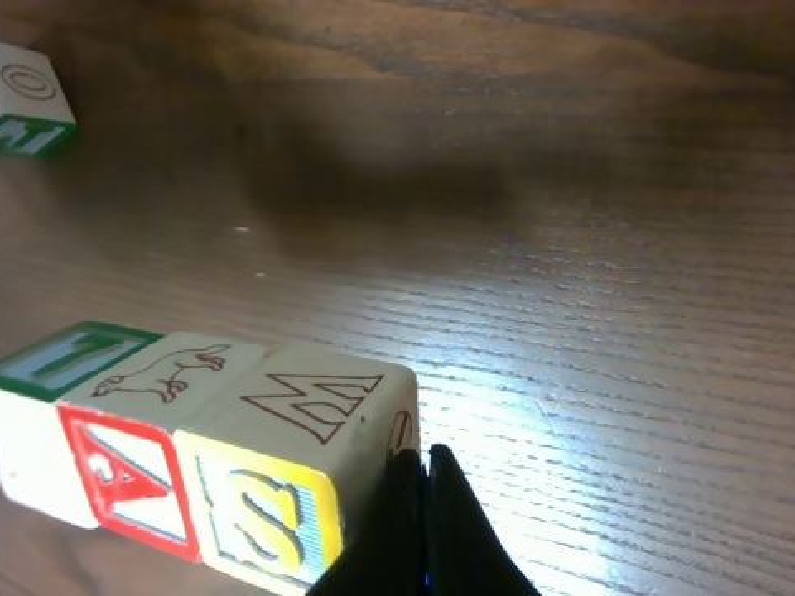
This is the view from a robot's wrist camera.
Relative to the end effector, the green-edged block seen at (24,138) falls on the left.
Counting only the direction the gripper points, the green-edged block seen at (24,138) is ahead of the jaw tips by 0.139 metres.
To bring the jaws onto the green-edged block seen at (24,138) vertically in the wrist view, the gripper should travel 0.041 metres up.
